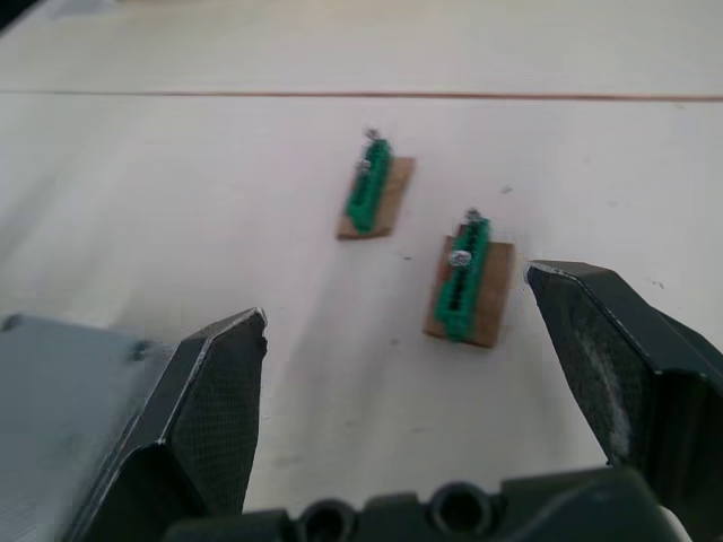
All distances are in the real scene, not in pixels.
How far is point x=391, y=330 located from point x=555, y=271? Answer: ~8.6 centimeters.
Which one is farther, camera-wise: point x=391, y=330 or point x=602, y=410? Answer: Point x=391, y=330.
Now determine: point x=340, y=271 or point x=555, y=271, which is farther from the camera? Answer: Point x=340, y=271.
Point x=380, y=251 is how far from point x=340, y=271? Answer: ~1.9 centimeters.
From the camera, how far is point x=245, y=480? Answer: ~8.3 centimeters.
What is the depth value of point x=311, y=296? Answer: ~18.3 centimeters.
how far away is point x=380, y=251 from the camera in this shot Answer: ~19.0 centimeters.
